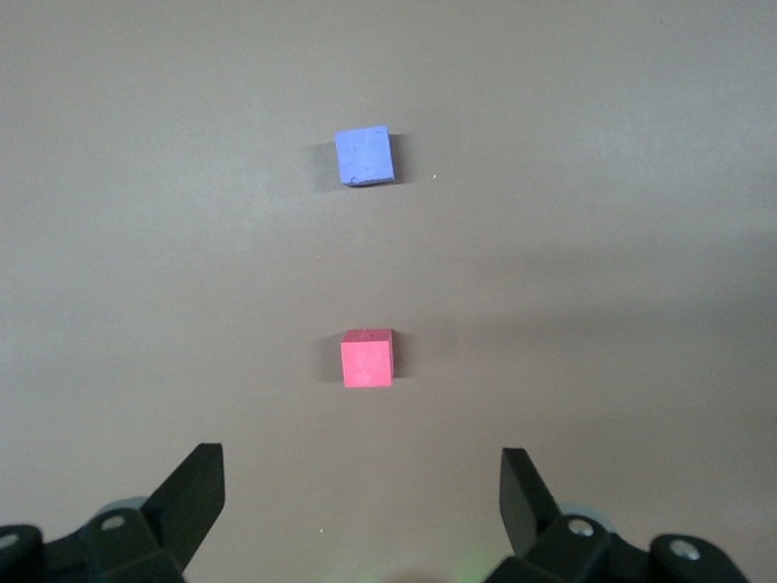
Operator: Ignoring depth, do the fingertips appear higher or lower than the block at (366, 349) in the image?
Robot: Lower.
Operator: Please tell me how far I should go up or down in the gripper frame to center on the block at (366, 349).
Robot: 3.9 centimeters down.
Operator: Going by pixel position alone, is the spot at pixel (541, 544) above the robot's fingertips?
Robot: No.
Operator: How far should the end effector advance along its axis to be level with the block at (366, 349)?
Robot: 41.6 centimeters.
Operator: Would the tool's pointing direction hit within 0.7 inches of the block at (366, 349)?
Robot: No.
